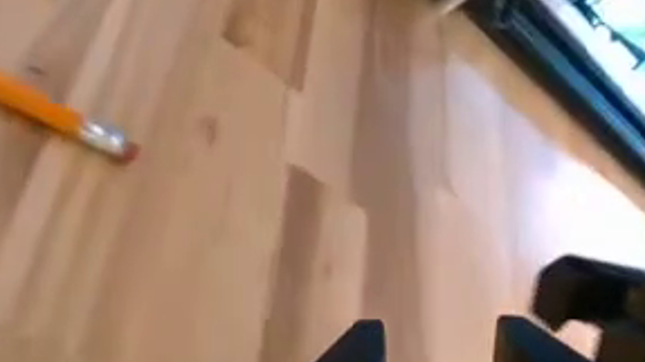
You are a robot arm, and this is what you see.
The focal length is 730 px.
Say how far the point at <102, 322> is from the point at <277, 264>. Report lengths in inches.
Approx. 3.0 in
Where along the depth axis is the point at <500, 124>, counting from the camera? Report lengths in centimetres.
Approx. 46.0 cm
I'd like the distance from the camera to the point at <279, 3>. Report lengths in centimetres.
Approx. 34.8 cm
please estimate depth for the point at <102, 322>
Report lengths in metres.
Approx. 0.209 m
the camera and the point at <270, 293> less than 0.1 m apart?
Nope
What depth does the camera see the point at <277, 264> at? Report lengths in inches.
Approx. 10.6 in
